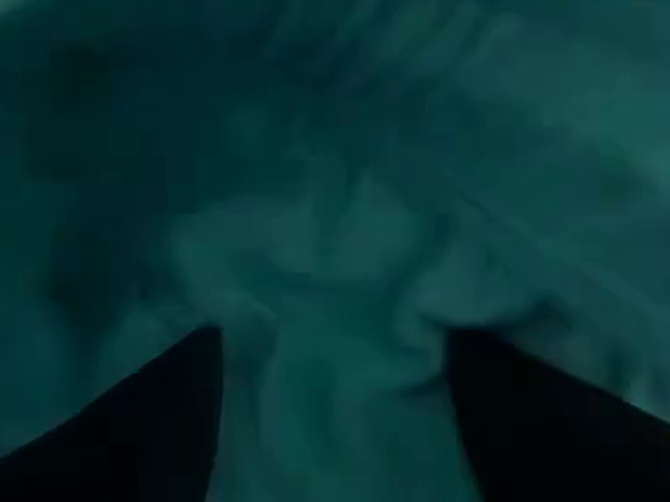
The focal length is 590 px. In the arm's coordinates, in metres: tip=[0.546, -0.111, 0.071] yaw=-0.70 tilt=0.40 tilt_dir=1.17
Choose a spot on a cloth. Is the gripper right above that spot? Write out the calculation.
Cloth: at (326, 316)
Where the gripper would land: (344, 346)
Error right in the picture ≈ -0.004 m
Error up in the picture ≈ 0.006 m
Picture right, in the arm's axes = (cos(yaw), sin(yaw)) = (cos(-0.70), sin(-0.70)) = (0.765, -0.644)
Picture up, in the arm's axes = (-sin(yaw), cos(yaw)) = (0.644, 0.765)
Move = error right × picture right + error up × picture up = -0.004 × (0.765, -0.644) + 0.006 × (0.644, 0.765) = (0.001, 0.007) m
New position = tip + move = (0.546, -0.111) + (0.001, 0.007) = (0.547, -0.104) m
Length of the move = √(0.001² + 0.007²) = 0.007 m
Lined up (within 0.02 m)? 0.007 < 0.02, so yes
